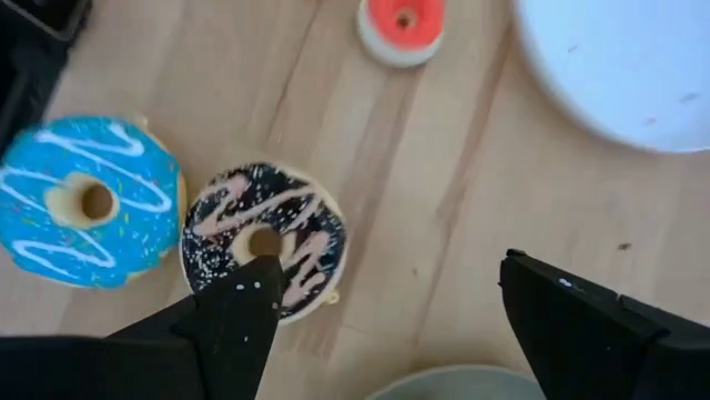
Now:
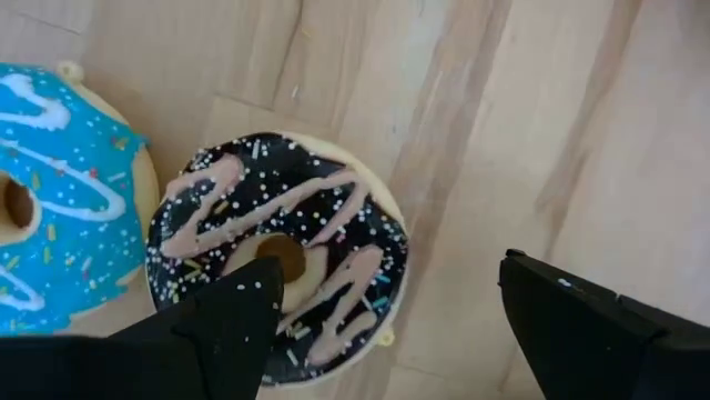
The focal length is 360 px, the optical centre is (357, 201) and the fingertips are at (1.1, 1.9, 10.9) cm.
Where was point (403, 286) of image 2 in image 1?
[343, 258]
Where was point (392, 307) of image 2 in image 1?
[336, 271]
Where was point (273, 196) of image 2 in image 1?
[264, 199]
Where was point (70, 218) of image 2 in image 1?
[138, 209]
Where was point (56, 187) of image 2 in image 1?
[132, 190]
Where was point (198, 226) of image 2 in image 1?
[217, 216]
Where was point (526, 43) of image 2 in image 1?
[426, 116]
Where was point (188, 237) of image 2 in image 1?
[210, 223]
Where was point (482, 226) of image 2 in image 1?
[400, 228]
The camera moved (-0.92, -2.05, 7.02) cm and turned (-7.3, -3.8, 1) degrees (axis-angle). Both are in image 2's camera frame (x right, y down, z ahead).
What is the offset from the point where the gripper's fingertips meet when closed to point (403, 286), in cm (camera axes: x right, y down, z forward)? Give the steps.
Match in image 1: (343, 258)
Lens distortion: small
Corrected for the turn = (343, 258) rotated by (7.3, 3.8, -1) degrees = (368, 212)
Disparity in y = 212 - 286 = -74 px
Pixels from centre = 212 - 201 = 11 px
Depth = (focal length × move down - pixels from centre × move ahead) / disparity = (360 × (-2.05) - 11 × 7.02) / (-74) = (-738 - 77.22) / (-74) = -815.22 / (-74) = 11.0 cm
Right of the camera = (x - centre x) × depth / focal length = (403 - 357) × 11.0 / 360 = 1.4 cm
Down from the camera = (y - centre y) × depth / focal length = (286 - 201) × 11.0 / 360 = 2.6 cm
Offset = (right, down, depth) - fingertips = (1.4, 2.6, 11.0) - (1.1, 1.9, 10.9) = (0.3, 0.7, 0.1) cm
Would closing now pinch that exact spot? yes
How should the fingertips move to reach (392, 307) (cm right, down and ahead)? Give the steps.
Match in image 1: (336, 271)
Lens distortion: small
Corrected for the turn = (336, 271) rotated by (7.3, 3.8, -1) degrees = (361, 224)
Disparity in y = 224 - 307 = -83 px
Pixels from centre = 224 - 201 = 23 px
Depth = (focal length × move down - pixels from centre × move ahead) / disparity = (360 × (-2.05) - 23 × 7.02) / (-83) = (-738 - 161.46) / (-83) = -899.46 / (-83) = 10.8 cm
Right of the camera = (x - centre x) × depth / focal length = (392 - 357) × 10.8 / 360 = 1.1 cm
Down from the camera = (y - centre y) × depth / focal length = (307 - 201) × 10.8 / 360 = 3.2 cm
Offset = (right, down, depth) - fingertips = (1.1, 3.2, 10.8) - (1.1, 1.9, 10.9) = (0.0, 1.3, -0.1) cm
Would closing now pinch that exact spot? maybe
